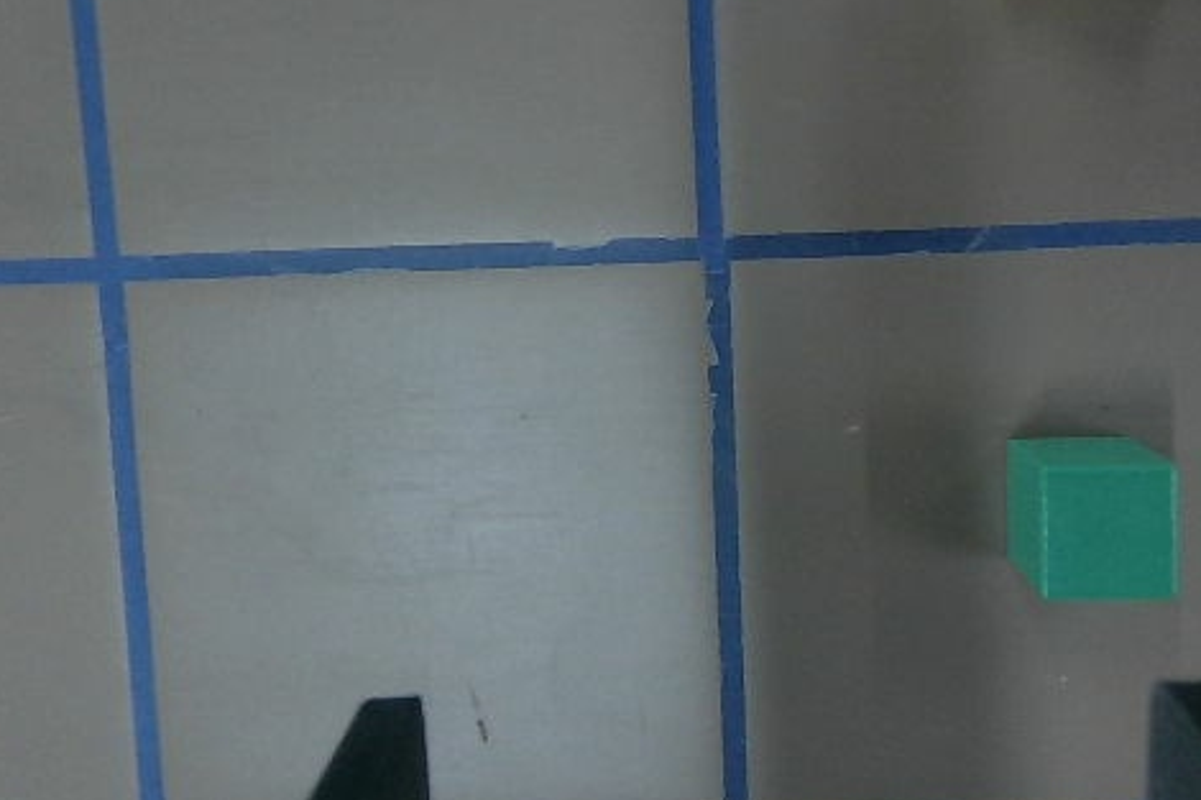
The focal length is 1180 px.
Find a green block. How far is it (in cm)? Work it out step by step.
Location: (1092, 502)
Endpoints: (1010, 518), (1179, 518)
Size in the image = 1179 - 1010 = 169 px
Actual size: about 6.1 cm
Depth = focal length * actual size / size in the image = 1180 * 6.1 / 169 = 42.6 cm
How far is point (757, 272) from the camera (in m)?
0.469
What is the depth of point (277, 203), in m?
0.470
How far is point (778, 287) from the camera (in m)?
0.469
